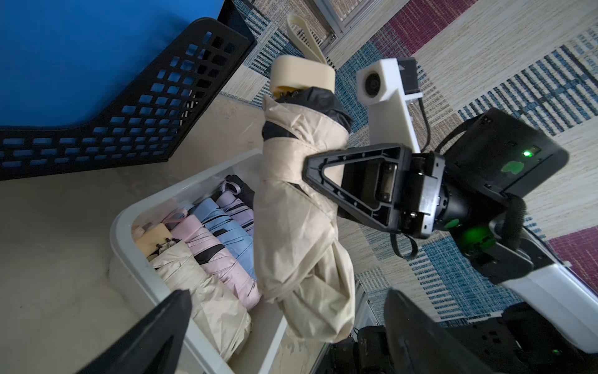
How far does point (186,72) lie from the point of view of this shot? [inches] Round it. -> 10 in
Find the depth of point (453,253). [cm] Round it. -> 60 cm
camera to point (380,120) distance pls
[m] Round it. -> 0.20 m
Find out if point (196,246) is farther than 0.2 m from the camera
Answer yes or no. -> Yes
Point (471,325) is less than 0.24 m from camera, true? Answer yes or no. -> No
